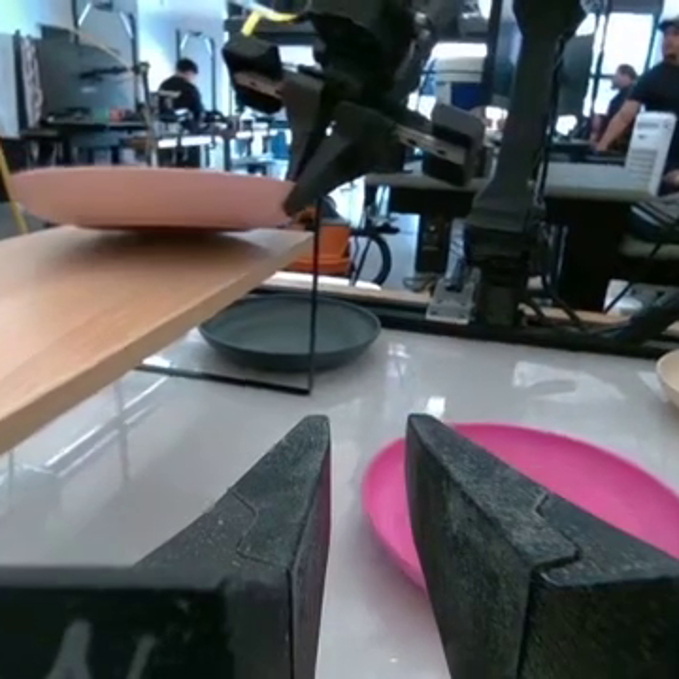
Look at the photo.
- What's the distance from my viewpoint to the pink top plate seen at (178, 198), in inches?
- 15.0 inches
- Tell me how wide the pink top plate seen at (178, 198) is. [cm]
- 3.8 centimeters
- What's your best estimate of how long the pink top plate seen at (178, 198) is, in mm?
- 169 millimeters
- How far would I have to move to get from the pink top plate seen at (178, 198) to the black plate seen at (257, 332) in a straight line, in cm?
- 30.0 centimeters
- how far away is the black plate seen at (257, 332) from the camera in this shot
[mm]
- 669 millimeters
